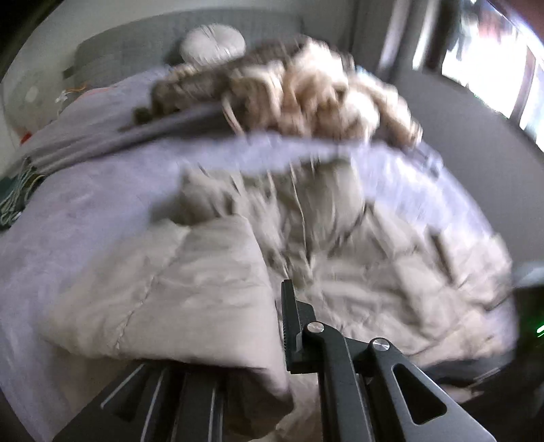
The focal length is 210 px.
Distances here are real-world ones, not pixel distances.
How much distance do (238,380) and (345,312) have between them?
0.162m

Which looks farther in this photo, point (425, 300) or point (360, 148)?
point (360, 148)

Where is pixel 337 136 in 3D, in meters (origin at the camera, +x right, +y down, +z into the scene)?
(0.147, -0.220, 0.431)

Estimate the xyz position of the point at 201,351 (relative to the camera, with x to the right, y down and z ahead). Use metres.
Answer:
(-0.025, 0.042, 0.061)

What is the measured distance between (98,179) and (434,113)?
4.547 ft

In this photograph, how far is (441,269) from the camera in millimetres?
218

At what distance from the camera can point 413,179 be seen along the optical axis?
1.305 ft

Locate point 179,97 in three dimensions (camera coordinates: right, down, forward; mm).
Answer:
(-183, -260, 313)

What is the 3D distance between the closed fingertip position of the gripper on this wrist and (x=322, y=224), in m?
0.114

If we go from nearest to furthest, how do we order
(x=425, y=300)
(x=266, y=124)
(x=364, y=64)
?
(x=425, y=300)
(x=266, y=124)
(x=364, y=64)

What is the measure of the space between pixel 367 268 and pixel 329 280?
4.7 cm

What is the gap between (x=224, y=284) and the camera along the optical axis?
10.6 cm

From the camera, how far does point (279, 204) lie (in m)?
0.227

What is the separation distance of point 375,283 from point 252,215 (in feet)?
0.510

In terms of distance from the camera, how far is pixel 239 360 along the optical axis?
0.061 metres

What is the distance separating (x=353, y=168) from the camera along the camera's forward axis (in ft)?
0.808

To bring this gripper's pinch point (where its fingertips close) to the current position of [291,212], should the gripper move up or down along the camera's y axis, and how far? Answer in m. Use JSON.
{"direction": "up", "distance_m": 0.055}

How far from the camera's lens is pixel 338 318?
0.624ft

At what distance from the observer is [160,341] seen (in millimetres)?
65

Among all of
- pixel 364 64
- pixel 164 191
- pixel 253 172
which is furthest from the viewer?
pixel 364 64

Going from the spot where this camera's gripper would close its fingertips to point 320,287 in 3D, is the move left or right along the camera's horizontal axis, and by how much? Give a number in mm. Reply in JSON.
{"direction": "right", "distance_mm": 50}

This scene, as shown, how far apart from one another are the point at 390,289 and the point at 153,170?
16.31 inches

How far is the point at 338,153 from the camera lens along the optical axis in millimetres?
422

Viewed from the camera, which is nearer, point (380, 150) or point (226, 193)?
point (226, 193)

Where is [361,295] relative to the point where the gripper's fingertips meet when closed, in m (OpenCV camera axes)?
(0.095, 0.034, 0.074)

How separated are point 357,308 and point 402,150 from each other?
484 mm

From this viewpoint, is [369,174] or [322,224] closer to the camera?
[322,224]
